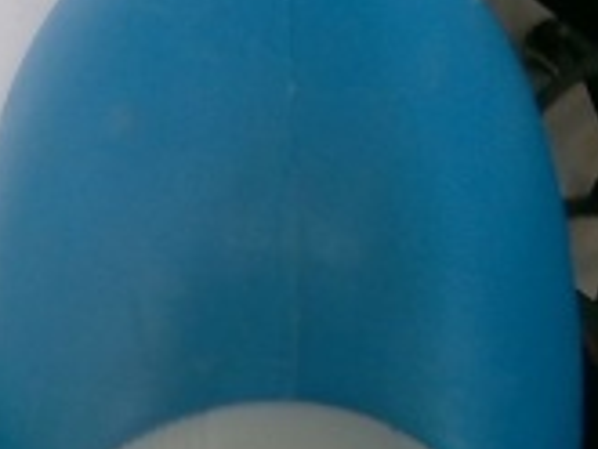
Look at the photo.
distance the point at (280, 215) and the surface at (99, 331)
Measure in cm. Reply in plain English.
The segment joining the point at (280, 215) and the surface at (99, 331) has a length of 1.9 cm.
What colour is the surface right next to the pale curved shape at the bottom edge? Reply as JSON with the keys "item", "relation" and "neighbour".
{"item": "pale curved shape", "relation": "next to", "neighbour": "blue surface"}
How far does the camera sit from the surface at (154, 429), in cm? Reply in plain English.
As far as I can tell, the surface at (154, 429) is 6.4 cm from the camera.
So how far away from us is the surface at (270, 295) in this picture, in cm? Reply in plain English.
The surface at (270, 295) lies at roughly 6.8 cm from the camera.
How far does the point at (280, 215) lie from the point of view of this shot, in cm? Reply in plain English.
The image puts the point at (280, 215) at a depth of 6.9 cm.
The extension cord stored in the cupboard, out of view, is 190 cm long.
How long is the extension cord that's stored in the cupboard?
190 cm
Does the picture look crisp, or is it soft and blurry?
Soft and blurry
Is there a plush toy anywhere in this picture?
No, there is no plush toy in view.
